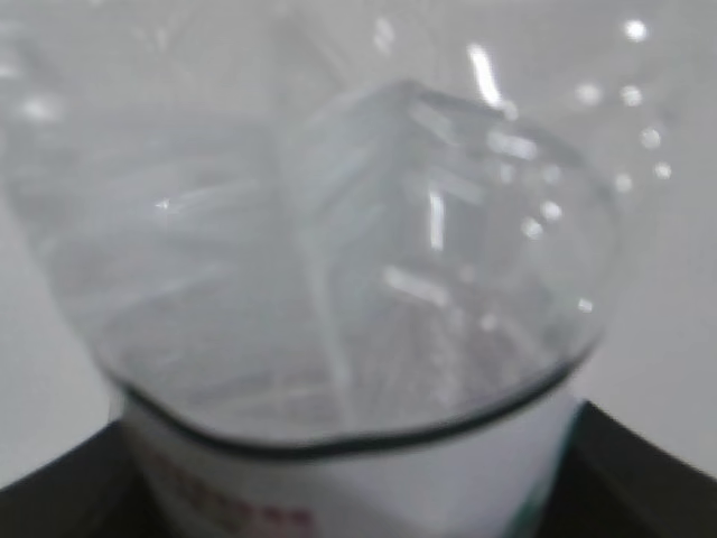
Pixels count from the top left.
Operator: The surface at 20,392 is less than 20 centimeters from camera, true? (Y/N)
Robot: N
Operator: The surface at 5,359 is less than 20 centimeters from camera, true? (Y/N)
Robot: N
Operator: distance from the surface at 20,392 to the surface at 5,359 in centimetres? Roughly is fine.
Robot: 2 centimeters
